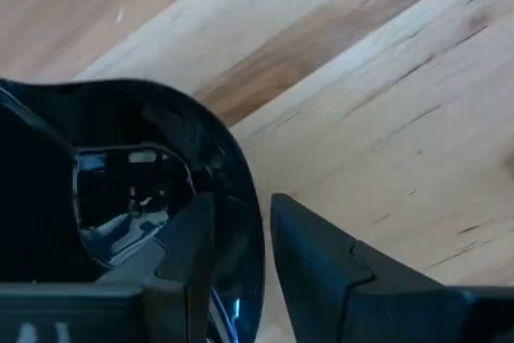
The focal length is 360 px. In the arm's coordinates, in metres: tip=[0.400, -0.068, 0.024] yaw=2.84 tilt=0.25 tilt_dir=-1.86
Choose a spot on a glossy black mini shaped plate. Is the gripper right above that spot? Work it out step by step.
Glossy black mini shaped plate: at (34, 170)
Where the gripper would land: (246, 209)
Gap right in the picture ≈ -0.067 m
Gap up in the picture ≈ 0.011 m
Picture right, in the arm's axes = (cos(yaw), sin(yaw)) = (cos(2.84), sin(2.84)) = (-0.955, 0.297)
Picture up, in the arm's axes = (-sin(yaw), cos(yaw)) = (-0.297, -0.955)
Move = gap right × picture right + gap up × picture up = -0.067 × (-0.955, 0.297) + 0.011 × (-0.297, -0.955) = (0.061, -0.030) m
New position = tip + move = (0.400, -0.068) + (0.061, -0.030) = (0.461, -0.098) m
Length of the move = √(0.061² + (-0.030)²) = 0.068 m
Lined up (within 0.02 m)? 0.068 ≥ 0.02, so no
